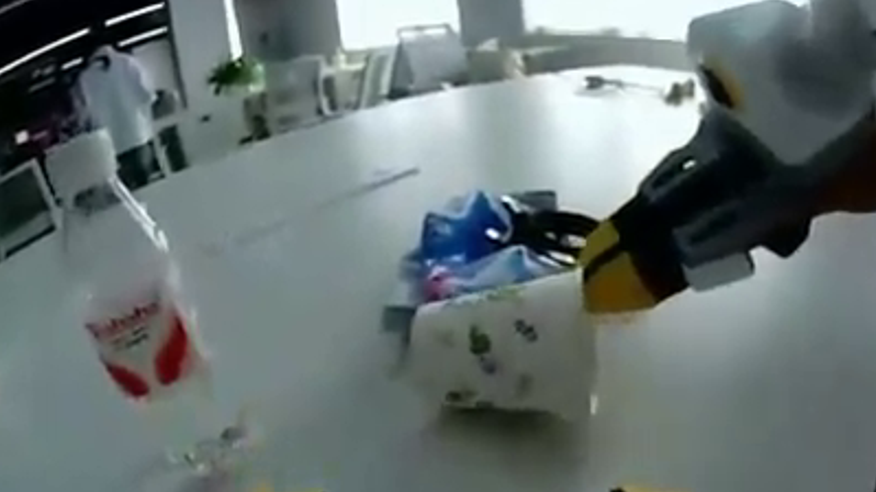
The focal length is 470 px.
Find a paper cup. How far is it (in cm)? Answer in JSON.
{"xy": [510, 345], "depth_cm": 19.9}
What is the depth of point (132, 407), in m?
0.259
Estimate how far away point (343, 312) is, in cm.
33.3
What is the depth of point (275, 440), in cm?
23.3
